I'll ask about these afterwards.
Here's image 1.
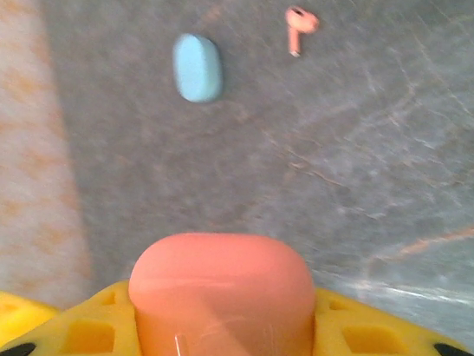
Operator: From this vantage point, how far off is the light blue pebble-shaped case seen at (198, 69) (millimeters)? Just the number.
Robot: 304
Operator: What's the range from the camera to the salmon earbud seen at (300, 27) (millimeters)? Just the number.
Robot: 249
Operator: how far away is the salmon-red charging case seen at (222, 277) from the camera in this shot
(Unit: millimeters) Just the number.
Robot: 72
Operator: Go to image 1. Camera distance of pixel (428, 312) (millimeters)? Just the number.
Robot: 234
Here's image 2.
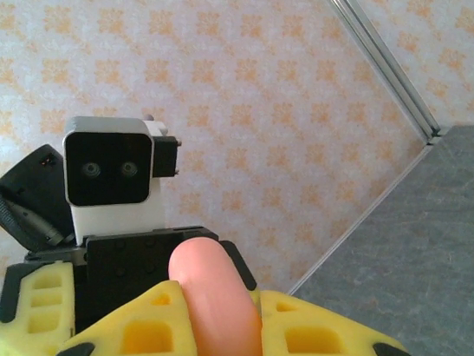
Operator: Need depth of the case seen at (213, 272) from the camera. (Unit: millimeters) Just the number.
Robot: 92
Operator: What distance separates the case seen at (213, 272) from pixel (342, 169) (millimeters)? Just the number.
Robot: 773
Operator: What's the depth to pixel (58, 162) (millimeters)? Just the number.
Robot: 245
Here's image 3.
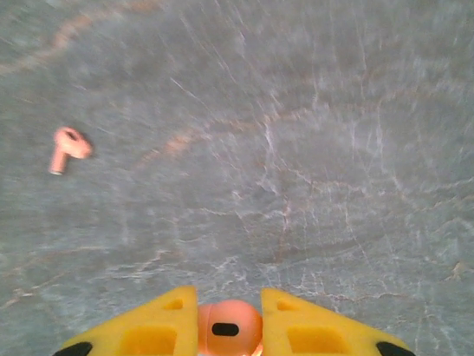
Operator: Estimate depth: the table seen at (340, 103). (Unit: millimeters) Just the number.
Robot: 217
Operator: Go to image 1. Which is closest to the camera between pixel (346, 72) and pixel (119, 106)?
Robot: pixel (346, 72)
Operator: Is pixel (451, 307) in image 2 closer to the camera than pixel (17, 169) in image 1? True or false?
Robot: True.
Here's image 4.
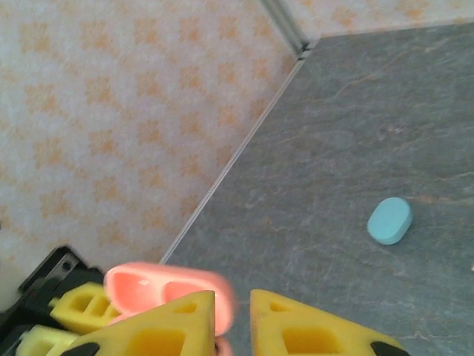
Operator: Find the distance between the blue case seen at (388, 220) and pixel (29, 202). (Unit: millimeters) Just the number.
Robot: 579
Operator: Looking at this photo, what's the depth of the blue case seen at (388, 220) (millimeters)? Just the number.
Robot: 416
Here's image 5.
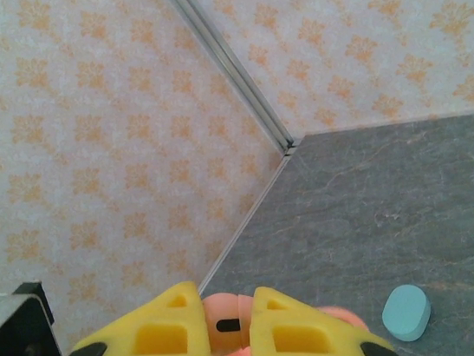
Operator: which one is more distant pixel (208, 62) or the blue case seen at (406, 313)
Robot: pixel (208, 62)
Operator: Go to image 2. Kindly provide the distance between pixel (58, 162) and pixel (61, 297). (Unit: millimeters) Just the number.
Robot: 142
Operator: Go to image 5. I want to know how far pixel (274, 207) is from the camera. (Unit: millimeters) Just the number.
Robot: 693
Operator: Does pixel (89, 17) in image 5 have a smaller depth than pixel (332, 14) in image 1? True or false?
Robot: False.
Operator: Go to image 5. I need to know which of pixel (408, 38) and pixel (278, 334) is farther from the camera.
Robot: pixel (408, 38)
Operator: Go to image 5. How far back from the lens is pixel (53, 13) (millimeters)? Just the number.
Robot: 565
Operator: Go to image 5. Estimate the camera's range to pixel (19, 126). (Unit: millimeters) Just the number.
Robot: 533
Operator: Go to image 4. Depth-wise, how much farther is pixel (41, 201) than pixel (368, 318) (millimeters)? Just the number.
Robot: 207
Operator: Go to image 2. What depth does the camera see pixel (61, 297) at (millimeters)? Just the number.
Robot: 132
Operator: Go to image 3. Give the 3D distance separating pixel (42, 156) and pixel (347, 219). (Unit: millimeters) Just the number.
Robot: 210
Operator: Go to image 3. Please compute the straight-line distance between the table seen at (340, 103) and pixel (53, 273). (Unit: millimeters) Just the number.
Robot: 224
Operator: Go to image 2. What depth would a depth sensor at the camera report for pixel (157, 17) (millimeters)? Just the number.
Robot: 666
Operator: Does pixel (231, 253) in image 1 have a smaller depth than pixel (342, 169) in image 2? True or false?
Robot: True.
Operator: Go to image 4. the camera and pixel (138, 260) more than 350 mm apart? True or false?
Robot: True.
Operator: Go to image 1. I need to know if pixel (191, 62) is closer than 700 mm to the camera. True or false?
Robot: True.
